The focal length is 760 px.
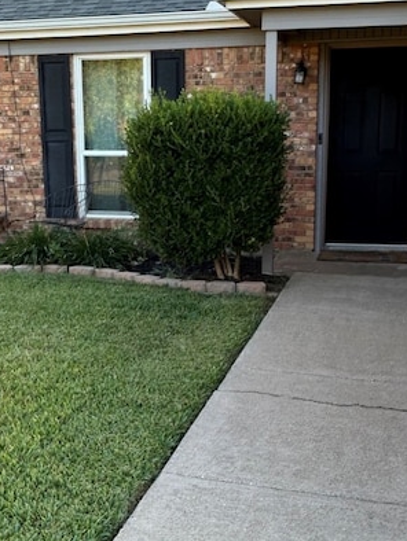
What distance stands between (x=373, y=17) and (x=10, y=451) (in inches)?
205

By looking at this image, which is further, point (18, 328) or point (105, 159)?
point (105, 159)

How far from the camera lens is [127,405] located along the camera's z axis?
4240 millimetres

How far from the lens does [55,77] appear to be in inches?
350

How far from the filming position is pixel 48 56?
29.1 feet

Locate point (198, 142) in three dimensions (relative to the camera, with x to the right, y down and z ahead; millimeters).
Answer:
(-46, -1132, 6796)

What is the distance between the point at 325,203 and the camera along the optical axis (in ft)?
27.6

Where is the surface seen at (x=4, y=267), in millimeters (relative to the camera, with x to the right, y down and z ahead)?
(-2109, -33, 8030)

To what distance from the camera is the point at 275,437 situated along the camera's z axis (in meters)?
3.91

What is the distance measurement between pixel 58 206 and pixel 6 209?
703 mm

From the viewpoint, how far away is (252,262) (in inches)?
320

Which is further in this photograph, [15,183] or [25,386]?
[15,183]

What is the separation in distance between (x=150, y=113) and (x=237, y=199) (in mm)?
1128

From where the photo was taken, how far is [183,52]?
843 cm

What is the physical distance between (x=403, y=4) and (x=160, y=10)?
2648mm

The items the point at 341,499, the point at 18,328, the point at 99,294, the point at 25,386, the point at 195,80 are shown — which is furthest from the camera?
the point at 195,80

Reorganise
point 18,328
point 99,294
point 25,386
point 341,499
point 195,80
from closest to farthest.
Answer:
point 341,499
point 25,386
point 18,328
point 99,294
point 195,80

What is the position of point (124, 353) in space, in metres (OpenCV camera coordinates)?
(-0.54, 0.57, 5.15)

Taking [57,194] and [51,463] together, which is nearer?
[51,463]

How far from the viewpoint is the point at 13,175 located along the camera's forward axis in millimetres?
9211

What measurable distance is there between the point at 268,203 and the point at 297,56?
1.74 metres

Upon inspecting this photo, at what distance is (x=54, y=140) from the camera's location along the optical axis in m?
8.99

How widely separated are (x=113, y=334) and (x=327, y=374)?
5.38ft
